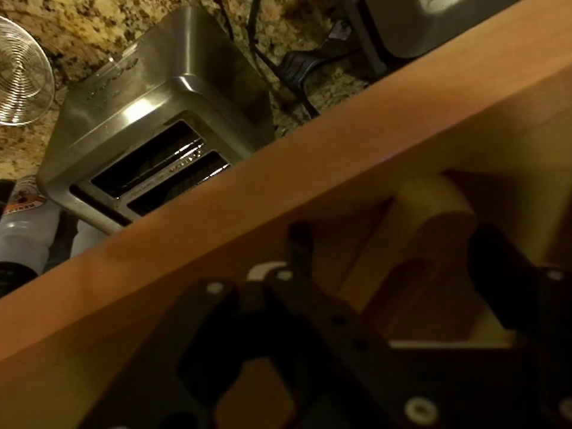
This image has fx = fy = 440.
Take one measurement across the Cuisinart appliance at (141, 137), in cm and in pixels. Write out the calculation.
True size ≈ 30.6 cm
Edge pixels: (58, 203), (245, 57)
Size in pixels = √((245 - 58)² + (203 - 57)²) = 237 px
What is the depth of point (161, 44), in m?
0.53
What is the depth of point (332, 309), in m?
0.10
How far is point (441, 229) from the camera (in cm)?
15.0
